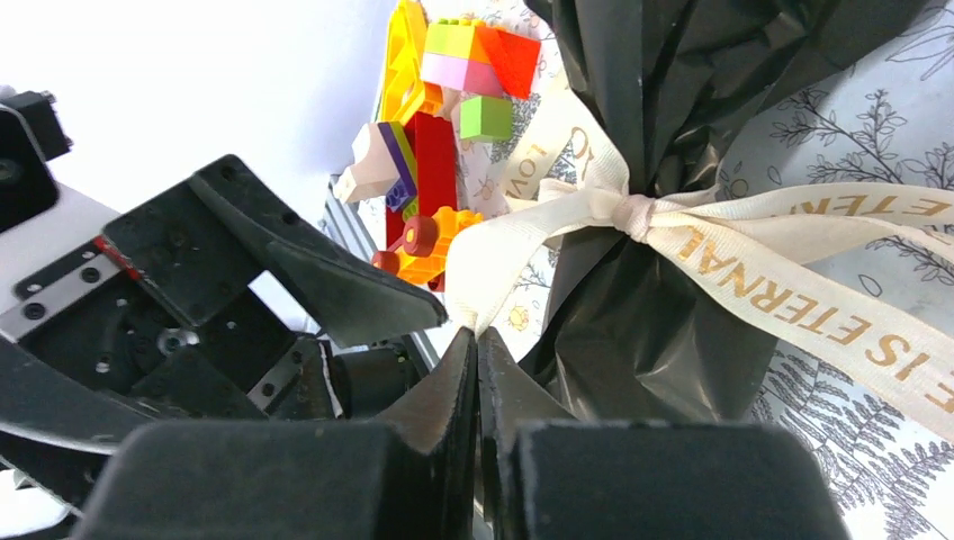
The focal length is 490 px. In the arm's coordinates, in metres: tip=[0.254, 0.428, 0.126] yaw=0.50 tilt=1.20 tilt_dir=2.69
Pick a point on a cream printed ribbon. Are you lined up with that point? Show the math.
Cream printed ribbon: pixel (740, 244)
Where the gripper would land if lowered straight down: (572, 325)
Error right in the picture: about 0.052 m
Error up in the picture: about 0.027 m
Picture right, in the arm's axes = (cos(yaw), sin(yaw)) = (cos(0.50), sin(0.50)) = (0.878, 0.479)
Picture up, in the arm's axes = (-sin(yaw), cos(yaw)) = (-0.479, 0.878)
Move = error right * picture right + error up * picture up = 0.052 * (0.878, 0.479) + 0.027 * (-0.479, 0.878) = (0.033, 0.049) m
New position = tip + move = (0.254, 0.428) + (0.033, 0.049) = (0.287, 0.477) m
Distance to move = sqrt(0.033^2 + 0.049^2) = 0.059 m
Lined up (within 0.02 m)? 0.059 >= 0.02, so no
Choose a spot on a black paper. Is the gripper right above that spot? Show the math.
Black paper: pixel (681, 64)
Where the gripper would land if lowered straight down: (572, 325)
Error right in the picture: about 0.040 m
Error up in the picture: about 0.079 m
Picture right, in the arm's axes = (cos(yaw), sin(yaw)) = (cos(0.50), sin(0.50)) = (0.878, 0.479)
Picture up, in the arm's axes = (-sin(yaw), cos(yaw)) = (-0.479, 0.878)
Move = error right * picture right + error up * picture up = 0.040 * (0.878, 0.479) + 0.079 * (-0.479, 0.878) = (-0.003, 0.089) m
New position = tip + move = (0.254, 0.428) + (-0.003, 0.089) = (0.251, 0.517) m
Distance to move = sqrt((-0.003)^2 + 0.089^2) = 0.089 m
Lined up (within 0.02 m)? 0.089 >= 0.02, so no
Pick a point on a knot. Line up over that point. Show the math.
Knot: pixel (630, 218)
Where the gripper would land if lowered straight down: (572, 325)
Error right in the picture: about 0.025 m
Error up in the picture: about 0.035 m
Picture right, in the arm's axes = (cos(yaw), sin(yaw)) = (cos(0.50), sin(0.50)) = (0.878, 0.479)
Picture up, in the arm's axes = (-sin(yaw), cos(yaw)) = (-0.479, 0.878)
Move = error right * picture right + error up * picture up = 0.025 * (0.878, 0.479) + 0.035 * (-0.479, 0.878) = (0.005, 0.043) m
New position = tip + move = (0.254, 0.428) + (0.005, 0.043) = (0.259, 0.471) m
Distance to move = sqrt(0.005^2 + 0.043^2) = 0.043 m
Already lined up (within 0.02 m)? 0.043 >= 0.02, so no
